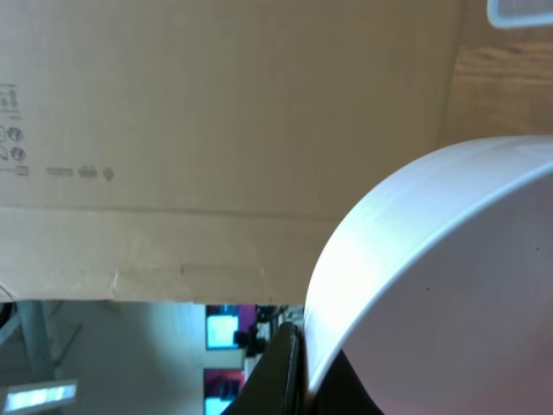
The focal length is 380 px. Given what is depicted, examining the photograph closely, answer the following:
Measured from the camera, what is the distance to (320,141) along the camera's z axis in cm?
50.2

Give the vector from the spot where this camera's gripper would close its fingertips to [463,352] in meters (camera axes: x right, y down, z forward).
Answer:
(0.060, 0.017, 0.032)

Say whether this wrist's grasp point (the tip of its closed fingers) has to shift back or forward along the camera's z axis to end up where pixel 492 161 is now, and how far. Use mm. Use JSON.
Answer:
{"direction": "back", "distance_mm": 24}

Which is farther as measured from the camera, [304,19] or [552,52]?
[304,19]

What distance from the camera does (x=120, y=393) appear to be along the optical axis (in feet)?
11.98

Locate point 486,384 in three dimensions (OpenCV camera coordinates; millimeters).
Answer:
(76, 64, 128)

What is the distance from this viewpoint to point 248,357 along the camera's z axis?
7.891 ft

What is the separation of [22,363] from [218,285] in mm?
4178

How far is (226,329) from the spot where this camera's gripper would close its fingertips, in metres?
3.10

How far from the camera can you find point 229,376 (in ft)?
10.65

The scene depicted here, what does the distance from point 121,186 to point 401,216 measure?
0.48 metres

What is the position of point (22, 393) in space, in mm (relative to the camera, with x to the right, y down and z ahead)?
(-2330, 1715, 3599)

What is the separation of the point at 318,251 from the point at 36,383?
4.26 metres

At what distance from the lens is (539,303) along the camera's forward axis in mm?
122

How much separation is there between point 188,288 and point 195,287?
1.0 cm

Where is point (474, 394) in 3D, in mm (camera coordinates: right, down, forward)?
(70, 67, 127)

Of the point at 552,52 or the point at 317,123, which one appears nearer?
the point at 552,52

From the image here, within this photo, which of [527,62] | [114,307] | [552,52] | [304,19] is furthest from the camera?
[114,307]

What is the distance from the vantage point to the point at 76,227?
1.704ft

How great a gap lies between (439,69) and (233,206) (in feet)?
1.09

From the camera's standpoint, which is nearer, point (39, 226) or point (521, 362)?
point (521, 362)

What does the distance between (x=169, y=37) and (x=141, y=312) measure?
3.56 metres

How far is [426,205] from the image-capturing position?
2.84 inches

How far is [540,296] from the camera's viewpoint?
0.12 meters

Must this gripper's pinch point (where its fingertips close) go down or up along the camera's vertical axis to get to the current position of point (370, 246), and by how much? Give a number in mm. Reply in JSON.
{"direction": "up", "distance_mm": 26}

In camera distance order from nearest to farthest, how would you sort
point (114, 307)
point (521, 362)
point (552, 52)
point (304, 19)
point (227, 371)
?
point (521, 362), point (552, 52), point (304, 19), point (227, 371), point (114, 307)

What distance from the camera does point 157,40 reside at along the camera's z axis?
17.55 inches
